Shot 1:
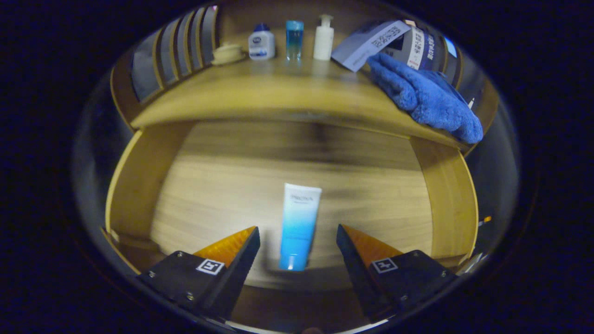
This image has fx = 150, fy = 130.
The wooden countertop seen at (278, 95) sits 5.5 in from the camera.
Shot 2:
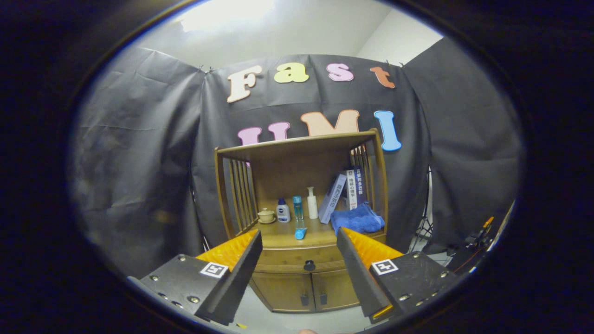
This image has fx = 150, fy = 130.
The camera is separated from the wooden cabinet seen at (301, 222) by 26.6 in.
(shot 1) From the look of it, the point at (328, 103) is 5.3 in from the camera.
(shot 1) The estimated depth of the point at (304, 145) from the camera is 9.9 in.
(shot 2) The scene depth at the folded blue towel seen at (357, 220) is 18.4 in.
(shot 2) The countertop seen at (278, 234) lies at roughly 21.5 in from the camera.
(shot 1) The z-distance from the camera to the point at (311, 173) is 8.8 in.
